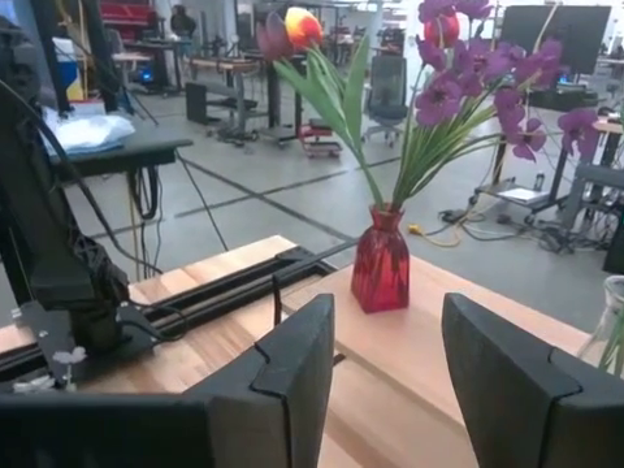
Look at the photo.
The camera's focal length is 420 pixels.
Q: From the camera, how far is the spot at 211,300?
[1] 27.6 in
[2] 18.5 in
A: 1
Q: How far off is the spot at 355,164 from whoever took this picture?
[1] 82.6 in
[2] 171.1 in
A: 2
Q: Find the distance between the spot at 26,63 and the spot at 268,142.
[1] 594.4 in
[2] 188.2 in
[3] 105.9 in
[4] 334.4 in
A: 2
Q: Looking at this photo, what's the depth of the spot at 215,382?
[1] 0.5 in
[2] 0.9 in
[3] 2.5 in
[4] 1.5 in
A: 3
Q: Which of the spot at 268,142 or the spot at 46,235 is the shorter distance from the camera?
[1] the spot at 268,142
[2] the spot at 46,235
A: 2
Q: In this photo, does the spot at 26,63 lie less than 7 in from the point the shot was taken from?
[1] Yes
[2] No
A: 2
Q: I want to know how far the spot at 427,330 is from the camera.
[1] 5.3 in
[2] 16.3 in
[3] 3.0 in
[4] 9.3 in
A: 2
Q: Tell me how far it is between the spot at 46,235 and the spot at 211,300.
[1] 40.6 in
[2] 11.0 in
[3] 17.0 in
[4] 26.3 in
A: 2
